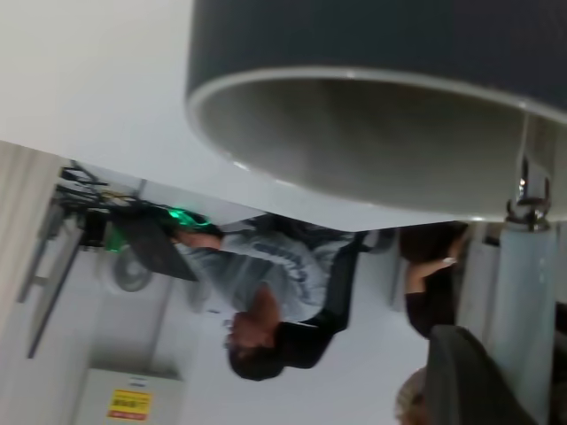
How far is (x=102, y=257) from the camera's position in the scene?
292.9 centimetres

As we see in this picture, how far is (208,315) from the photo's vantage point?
3.206 m

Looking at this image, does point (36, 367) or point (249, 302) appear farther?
point (36, 367)

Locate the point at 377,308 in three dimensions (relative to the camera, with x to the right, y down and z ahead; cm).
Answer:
(63.5, 59.0, 349.5)

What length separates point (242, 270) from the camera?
203.9cm

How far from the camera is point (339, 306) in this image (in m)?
2.319

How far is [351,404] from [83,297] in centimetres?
174.4

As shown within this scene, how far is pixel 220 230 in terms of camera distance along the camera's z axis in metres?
1.768

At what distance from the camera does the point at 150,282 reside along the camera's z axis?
3.105 metres

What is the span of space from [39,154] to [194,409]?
2.718 m

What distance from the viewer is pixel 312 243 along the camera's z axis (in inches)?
77.51

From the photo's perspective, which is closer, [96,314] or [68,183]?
[68,183]

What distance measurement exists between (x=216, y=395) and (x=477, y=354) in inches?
129.22

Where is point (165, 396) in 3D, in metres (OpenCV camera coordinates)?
(-0.656, 1.026, 3.111)

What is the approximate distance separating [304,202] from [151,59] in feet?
1.070

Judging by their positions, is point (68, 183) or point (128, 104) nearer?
point (128, 104)

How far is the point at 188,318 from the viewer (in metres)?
3.178
